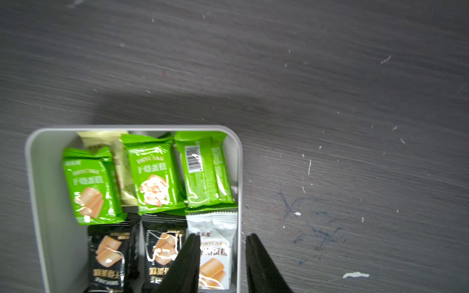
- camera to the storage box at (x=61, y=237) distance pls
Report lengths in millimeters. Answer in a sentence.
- The storage box at (x=61, y=237) lies at roughly 156 mm from the camera.
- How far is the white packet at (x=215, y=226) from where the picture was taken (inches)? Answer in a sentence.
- The white packet at (x=215, y=226) lies at roughly 6.6 in from the camera.
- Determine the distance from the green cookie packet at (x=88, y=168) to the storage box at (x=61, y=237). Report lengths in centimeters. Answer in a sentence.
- The direct distance between the green cookie packet at (x=88, y=168) and the storage box at (x=61, y=237) works out to 6.6 cm.
